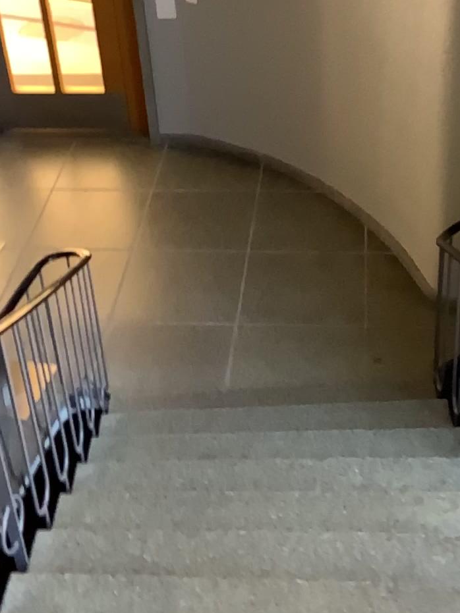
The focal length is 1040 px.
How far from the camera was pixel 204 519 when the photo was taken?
3.71 meters

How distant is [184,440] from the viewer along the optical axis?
4.49 metres

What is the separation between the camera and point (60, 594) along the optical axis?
324 cm

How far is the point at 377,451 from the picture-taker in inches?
170

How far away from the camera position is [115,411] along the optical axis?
4.86 metres

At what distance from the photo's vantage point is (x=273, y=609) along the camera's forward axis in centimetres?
307
